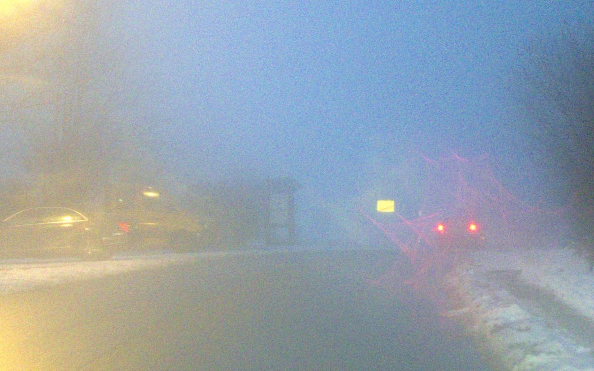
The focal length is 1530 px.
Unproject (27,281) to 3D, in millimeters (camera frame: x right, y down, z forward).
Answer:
(-4356, 1552, 24727)

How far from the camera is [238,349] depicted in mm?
14730

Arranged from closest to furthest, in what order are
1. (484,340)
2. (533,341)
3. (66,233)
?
1. (533,341)
2. (484,340)
3. (66,233)

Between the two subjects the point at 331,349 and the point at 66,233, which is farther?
the point at 66,233

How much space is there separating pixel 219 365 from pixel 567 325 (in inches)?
181

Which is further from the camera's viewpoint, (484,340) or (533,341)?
(484,340)

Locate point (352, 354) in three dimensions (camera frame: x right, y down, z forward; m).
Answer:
(0.53, 1.61, 14.70)

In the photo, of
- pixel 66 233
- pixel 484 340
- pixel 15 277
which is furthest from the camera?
pixel 66 233

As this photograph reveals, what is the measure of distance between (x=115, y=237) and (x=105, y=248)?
0.43 m

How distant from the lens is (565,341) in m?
14.2

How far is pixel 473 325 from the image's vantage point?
18.0 meters

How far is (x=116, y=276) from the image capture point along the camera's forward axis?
95.7 ft

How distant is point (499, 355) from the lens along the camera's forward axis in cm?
1444

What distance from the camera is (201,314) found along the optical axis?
767 inches

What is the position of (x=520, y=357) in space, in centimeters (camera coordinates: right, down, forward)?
(198, 152, 1369)

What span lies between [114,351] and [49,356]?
1.04 meters

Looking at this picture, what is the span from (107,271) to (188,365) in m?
16.4

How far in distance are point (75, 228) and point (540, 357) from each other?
2663cm

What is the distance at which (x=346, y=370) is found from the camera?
13.3 m

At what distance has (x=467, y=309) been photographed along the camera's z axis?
63.7 feet

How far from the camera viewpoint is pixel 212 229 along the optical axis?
1910 inches

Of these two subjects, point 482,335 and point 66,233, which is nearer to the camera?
point 482,335

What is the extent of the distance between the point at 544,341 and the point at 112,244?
2525 centimetres
